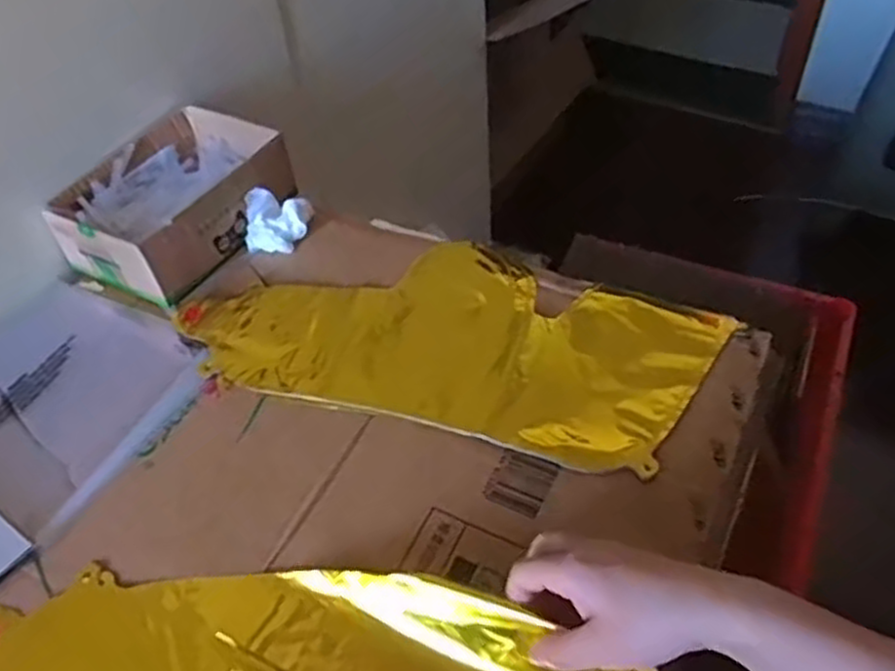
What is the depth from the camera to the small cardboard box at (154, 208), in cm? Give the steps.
Opposite edges: (82, 273), (276, 130)
Physical size across the line of sight ≈ 21.8 cm
Size in pixels = √((276 − 82)² + (273 − 130)²) = 241 px
Focal length ≈ 780 px
Distance = focal length × physical size ÷ size in pixels = 780 × 21.8 ÷ 241 = 70.6 cm
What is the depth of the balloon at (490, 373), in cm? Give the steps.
Opposite edges: (182, 306), (677, 422)
Physical size across the line of sight ≈ 40.4 cm
Size in pixels = √((677 − 182)² + (422 − 306)²) = 508 px
Distance = focal length × physical size ÷ size in pixels = 780 × 40.4 ÷ 508 = 62.0 cm
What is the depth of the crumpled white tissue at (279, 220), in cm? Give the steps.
Opposite edges: (245, 213), (314, 213)
Physical size across the line of sight ≈ 6.2 cm
Size in pixels = 314 − 245 = 69 px
Distance = focal length × physical size ÷ size in pixels = 780 × 6.2 ÷ 69 = 70.1 cm
